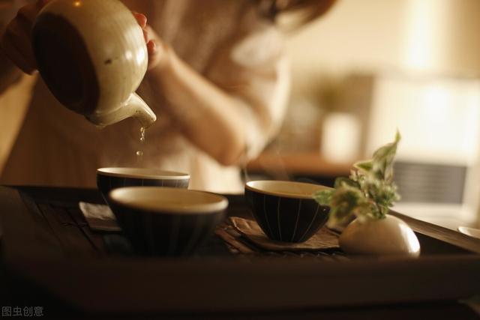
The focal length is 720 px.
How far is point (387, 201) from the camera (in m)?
0.578
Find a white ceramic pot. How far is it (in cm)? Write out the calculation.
Location: (379, 237)
Edges: (340, 235), (418, 239)
Size in the image = sqrt((418 - 340)**2 + (239 - 235)**2) = 78 px
True size ~ 6.2 cm
Distance = focal length * true size / size in the image = 720 * 6.2 / 78 = 57.2 cm
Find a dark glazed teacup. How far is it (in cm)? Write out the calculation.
Location: (166, 218)
Edges: (115, 215), (220, 221)
Size in the image = sqrt((220 - 115)**2 + (221 - 215)**2) = 105 px
True size ~ 7.6 cm
Distance = focal length * true size / size in the image = 720 * 7.6 / 105 = 52.1 cm
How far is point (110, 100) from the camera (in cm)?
56.6
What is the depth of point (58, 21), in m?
0.542
